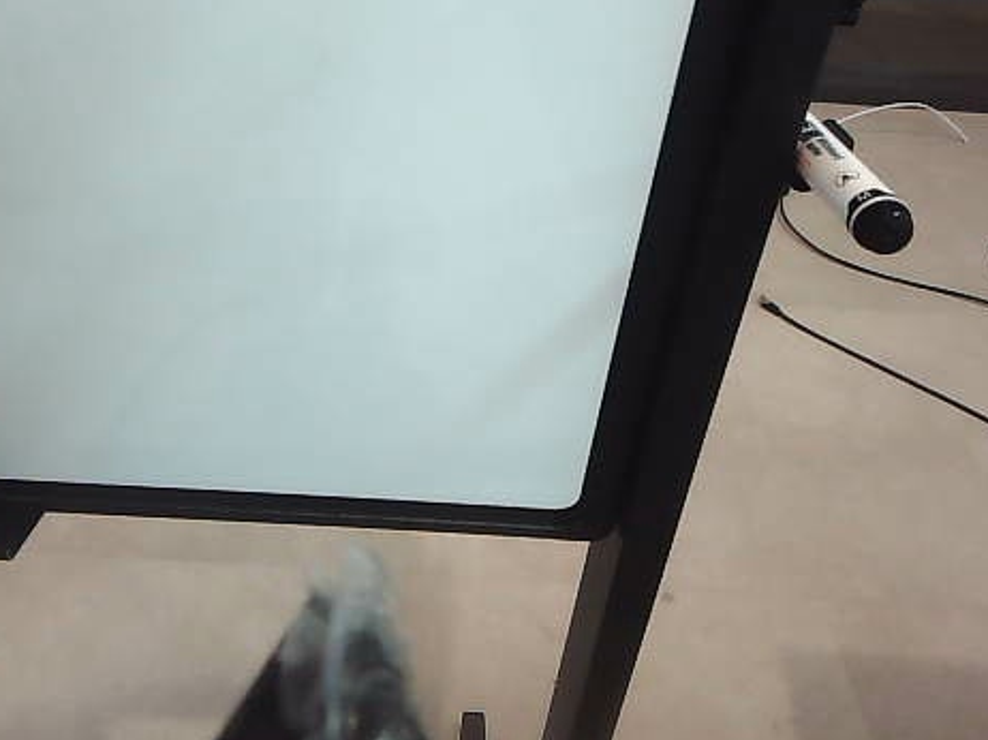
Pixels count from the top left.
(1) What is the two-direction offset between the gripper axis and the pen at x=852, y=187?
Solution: Move the gripper 121 mm right and 48 mm down.
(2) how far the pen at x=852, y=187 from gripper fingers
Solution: The gap is 218 mm.
